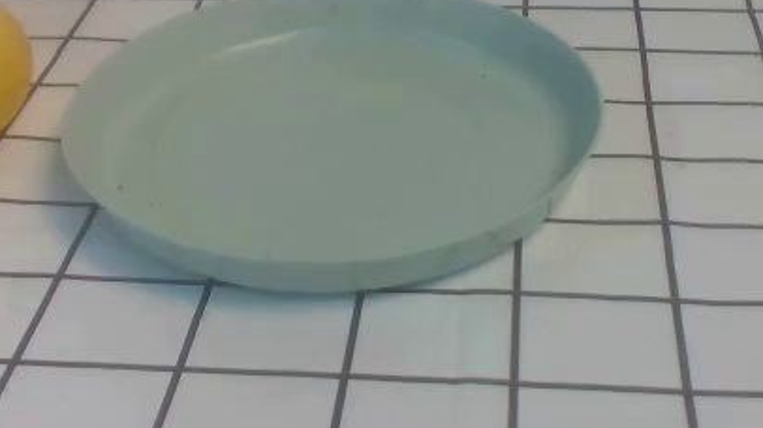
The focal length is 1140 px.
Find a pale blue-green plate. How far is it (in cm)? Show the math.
Pixel: (305, 139)
Edges: (64, 139), (592, 139)
Apparent size = 592 − 64 = 528 px
Real size ≈ 18.6 cm
Depth = focal length × real size ÷ apparent size = 1140 × 18.6 ÷ 528 = 40.2 cm
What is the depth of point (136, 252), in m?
0.379
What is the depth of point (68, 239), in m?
0.386
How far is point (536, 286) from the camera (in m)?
0.365
